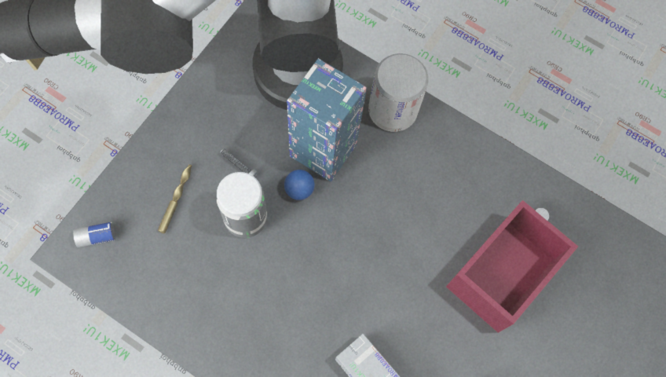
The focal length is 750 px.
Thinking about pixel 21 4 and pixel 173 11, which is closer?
pixel 173 11

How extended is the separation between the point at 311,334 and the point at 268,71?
38.4cm

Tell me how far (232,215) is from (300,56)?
8.86 inches

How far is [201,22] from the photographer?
215.9cm

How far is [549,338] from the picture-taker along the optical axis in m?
1.016

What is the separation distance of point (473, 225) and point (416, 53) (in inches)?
46.27

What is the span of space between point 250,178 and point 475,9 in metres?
1.454

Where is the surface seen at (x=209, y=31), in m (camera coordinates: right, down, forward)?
(-0.357, -0.452, 2.149)

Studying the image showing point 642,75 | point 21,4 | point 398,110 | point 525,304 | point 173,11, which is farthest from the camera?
point 642,75

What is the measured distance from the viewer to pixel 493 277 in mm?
1037

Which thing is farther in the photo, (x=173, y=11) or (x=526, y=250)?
(x=526, y=250)

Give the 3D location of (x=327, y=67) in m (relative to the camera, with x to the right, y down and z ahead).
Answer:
(-0.007, -0.150, 0.924)

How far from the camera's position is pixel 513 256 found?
3.439 feet

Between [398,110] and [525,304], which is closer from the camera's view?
[525,304]

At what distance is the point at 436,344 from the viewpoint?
1.008 m

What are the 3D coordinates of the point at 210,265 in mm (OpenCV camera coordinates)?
(-169, 106, 1032)

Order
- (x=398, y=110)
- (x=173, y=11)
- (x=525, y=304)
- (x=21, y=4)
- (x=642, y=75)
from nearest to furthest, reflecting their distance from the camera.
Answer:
(x=173, y=11) → (x=21, y=4) → (x=525, y=304) → (x=398, y=110) → (x=642, y=75)

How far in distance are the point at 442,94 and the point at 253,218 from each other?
49.37 inches

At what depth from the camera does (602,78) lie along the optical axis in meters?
2.147

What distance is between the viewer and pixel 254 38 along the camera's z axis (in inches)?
45.22

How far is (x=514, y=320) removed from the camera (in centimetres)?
94.2

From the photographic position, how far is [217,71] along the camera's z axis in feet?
3.700

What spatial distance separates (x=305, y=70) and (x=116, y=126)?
3.848 feet
